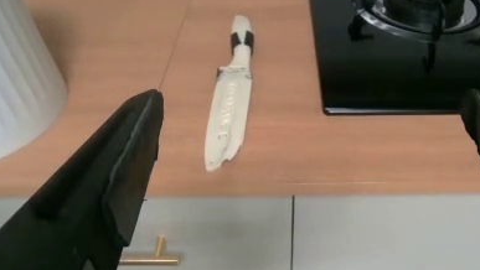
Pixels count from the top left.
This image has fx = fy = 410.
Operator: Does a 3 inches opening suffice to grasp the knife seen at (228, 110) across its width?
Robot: Yes
